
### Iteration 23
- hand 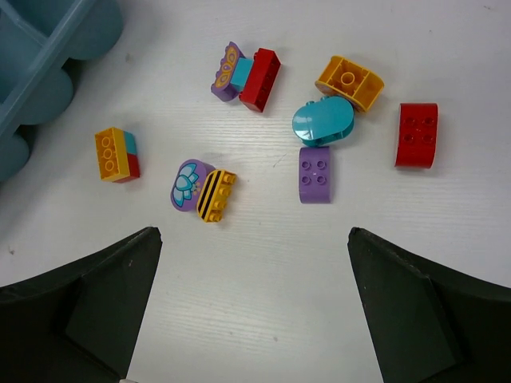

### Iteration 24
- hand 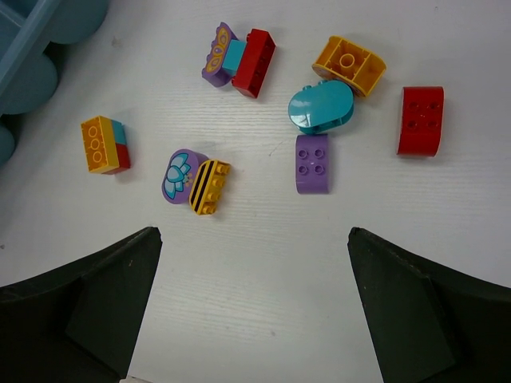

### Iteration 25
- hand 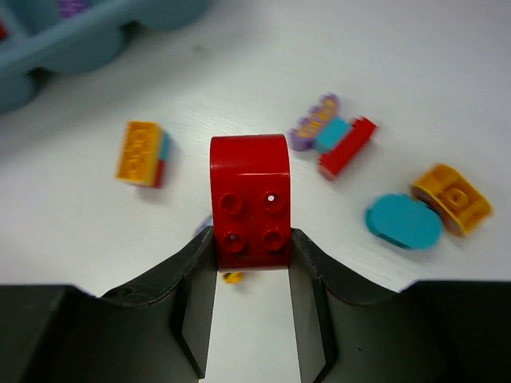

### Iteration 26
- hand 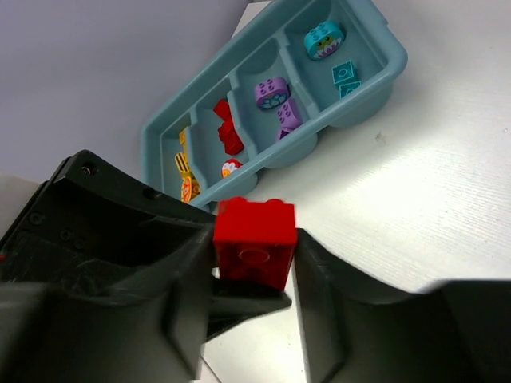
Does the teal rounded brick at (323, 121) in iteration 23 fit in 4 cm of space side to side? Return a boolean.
False

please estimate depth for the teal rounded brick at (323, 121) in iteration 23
32 cm from the camera.

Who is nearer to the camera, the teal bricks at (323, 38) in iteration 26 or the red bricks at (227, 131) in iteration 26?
Closer: the teal bricks

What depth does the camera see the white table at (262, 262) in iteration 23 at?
The camera is 36 cm from the white table at (262, 262) in iteration 23.

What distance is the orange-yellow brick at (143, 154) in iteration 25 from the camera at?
Maybe 32 cm.

